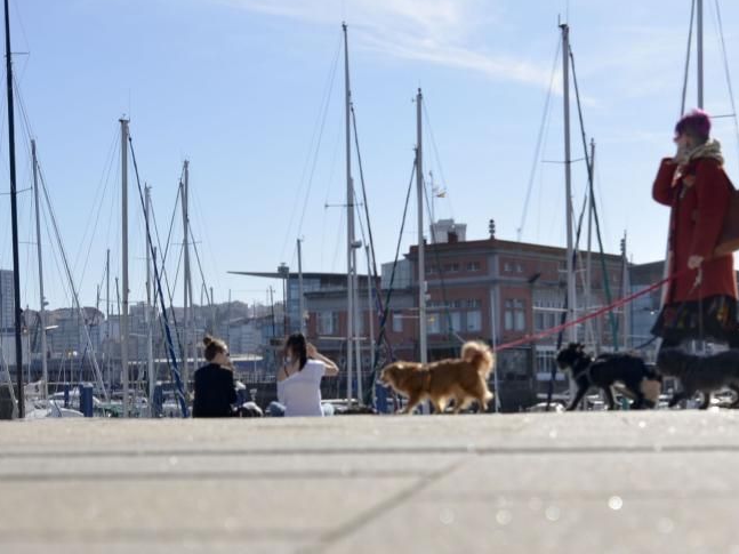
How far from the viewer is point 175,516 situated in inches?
152

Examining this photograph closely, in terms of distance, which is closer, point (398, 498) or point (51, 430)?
point (398, 498)

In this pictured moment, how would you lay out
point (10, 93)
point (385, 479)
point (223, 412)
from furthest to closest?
point (10, 93) > point (223, 412) > point (385, 479)

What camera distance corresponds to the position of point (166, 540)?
3418 mm

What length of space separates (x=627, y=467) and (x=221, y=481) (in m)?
1.34

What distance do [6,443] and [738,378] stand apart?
18.7ft

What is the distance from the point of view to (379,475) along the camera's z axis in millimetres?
4965

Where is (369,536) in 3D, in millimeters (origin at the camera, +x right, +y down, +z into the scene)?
(0, 585, 3455)

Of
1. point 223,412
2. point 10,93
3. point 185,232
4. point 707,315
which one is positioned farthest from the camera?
point 185,232

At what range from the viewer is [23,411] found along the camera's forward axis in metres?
34.9

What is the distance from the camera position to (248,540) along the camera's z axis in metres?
3.40

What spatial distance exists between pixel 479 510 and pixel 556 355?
27.2ft

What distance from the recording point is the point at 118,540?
343 centimetres

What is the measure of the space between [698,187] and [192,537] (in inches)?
322

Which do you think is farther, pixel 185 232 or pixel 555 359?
pixel 185 232

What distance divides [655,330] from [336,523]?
323 inches

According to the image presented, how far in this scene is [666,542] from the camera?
3.35 m

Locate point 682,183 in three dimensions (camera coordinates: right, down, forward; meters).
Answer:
(2.30, -0.69, 11.27)

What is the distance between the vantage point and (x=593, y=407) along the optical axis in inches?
1712

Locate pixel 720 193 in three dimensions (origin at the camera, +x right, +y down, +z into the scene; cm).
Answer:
(251, -60, 1097)

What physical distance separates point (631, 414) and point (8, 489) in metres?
5.12

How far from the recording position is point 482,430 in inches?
293

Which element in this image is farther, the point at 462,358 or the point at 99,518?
the point at 462,358
